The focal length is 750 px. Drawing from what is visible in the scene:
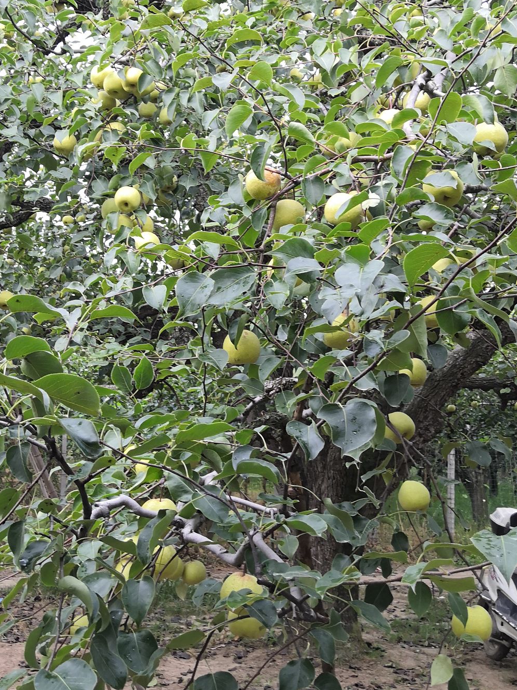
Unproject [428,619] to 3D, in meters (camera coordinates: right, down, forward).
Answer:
(1.30, 2.10, 6.26)

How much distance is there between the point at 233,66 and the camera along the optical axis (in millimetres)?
1677

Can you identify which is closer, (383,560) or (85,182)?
(383,560)

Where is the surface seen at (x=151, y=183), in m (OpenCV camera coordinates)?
(-0.37, -0.56, 2.55)

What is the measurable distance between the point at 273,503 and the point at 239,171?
1.09 m

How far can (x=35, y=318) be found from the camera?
3.41 ft

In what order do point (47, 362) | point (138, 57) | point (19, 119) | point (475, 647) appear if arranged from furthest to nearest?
point (475, 647), point (19, 119), point (138, 57), point (47, 362)

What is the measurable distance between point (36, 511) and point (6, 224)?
3.22 metres

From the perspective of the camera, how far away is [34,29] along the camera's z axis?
10.3 ft

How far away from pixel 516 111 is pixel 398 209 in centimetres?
41

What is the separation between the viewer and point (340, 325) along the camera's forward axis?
1.32 meters

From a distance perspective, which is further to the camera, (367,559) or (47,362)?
(367,559)

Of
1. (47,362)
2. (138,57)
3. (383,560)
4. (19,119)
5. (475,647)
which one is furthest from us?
(475,647)

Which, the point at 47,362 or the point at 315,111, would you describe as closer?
the point at 47,362

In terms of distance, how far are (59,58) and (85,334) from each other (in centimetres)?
193

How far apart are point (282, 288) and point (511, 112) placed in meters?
1.07

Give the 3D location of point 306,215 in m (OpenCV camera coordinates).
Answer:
(0.11, -0.30, 1.74)

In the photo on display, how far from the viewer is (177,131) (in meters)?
2.50

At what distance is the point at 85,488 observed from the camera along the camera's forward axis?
106cm

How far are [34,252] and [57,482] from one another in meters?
2.32

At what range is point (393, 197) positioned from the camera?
1360 millimetres

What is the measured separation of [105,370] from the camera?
3847 mm

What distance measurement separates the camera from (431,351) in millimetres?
1417
